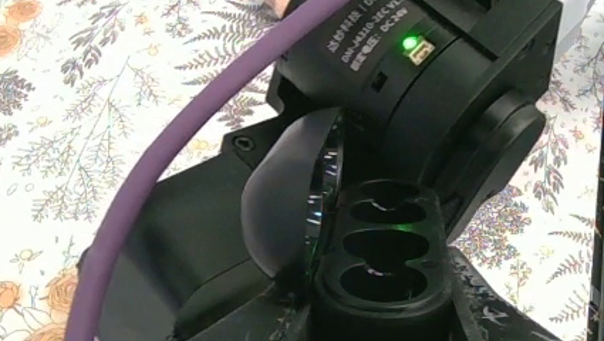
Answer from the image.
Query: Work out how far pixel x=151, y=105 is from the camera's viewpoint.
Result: Approximately 52.1cm
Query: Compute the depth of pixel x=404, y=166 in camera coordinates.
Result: Approximately 17.3cm
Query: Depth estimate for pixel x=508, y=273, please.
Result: Approximately 43.7cm
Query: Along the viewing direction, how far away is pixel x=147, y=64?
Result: Approximately 54.7cm
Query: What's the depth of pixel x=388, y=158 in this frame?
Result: Approximately 17.7cm
